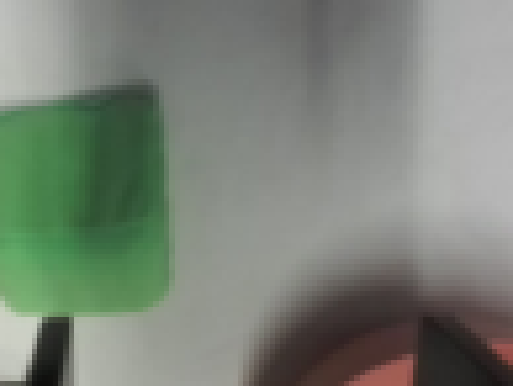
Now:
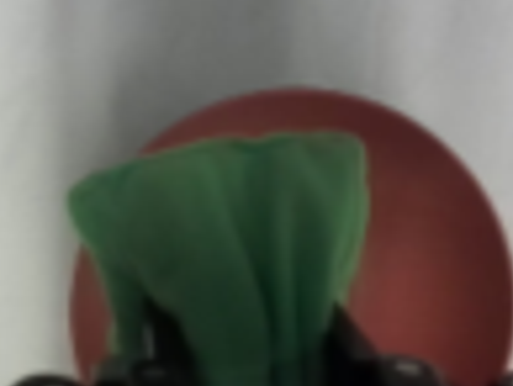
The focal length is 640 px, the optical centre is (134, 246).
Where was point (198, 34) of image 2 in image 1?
[330, 210]
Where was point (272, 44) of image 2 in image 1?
[410, 209]
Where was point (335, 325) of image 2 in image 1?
on the gripper
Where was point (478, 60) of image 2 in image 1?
out of view
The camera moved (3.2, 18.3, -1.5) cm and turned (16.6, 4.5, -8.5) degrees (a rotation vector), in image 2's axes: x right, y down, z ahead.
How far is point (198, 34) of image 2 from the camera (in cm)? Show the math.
Same point in image 1: (330, 210)
Lens distortion: small
Corrected for the turn = (330, 210) rotated by (-16.6, -4.5, 8.5) degrees = (271, 423)
Shift in y = 423 - 34 = 389 px
Pixels from centre = 423 - 246 = 177 px
Depth = (focal length * move down - pixels from centre * move ahead) / shift = (640 * 18.3 - 177 * (-1.5)) / 389 = (11712 - (-265.5)) / 389 = 11977.5 / 389 = 30.8 cm
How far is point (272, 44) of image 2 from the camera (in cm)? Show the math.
Same point in image 1: (410, 209)
Lens distortion: small
Corrected for the turn = (410, 209) rotated by (-16.6, -4.5, 8.5) degrees = (349, 433)
Shift in y = 433 - 44 = 389 px
Pixels from centre = 433 - 246 = 187 px
Depth = (focal length * move down - pixels from centre * move ahead) / shift = (640 * 18.3 - 187 * (-1.5)) / 389 = (11712 - (-280.5)) / 389 = 11992.5 / 389 = 30.8 cm
